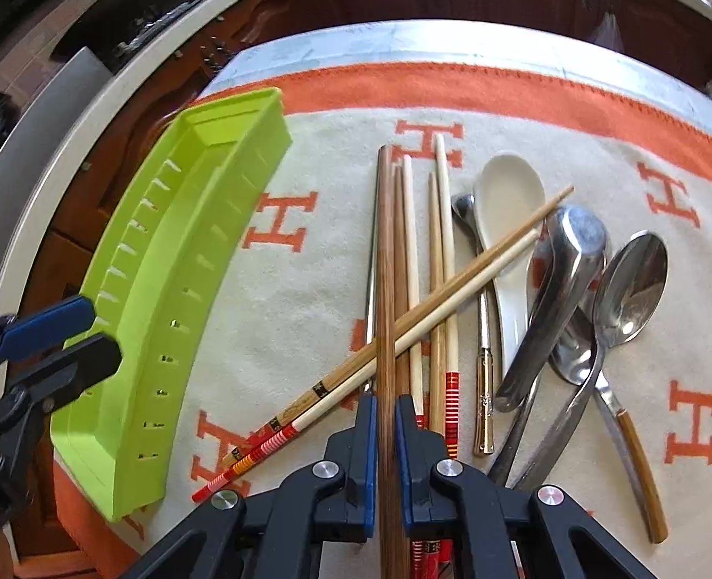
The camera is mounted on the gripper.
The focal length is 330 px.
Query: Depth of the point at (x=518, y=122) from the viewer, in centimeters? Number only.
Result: 20.3
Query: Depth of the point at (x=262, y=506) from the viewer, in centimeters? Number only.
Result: 6.6
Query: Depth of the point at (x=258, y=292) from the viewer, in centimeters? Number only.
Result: 20.3
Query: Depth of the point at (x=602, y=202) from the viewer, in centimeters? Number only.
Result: 16.4
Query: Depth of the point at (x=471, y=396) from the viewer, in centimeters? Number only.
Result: 14.8
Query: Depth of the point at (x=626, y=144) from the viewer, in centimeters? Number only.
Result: 17.3
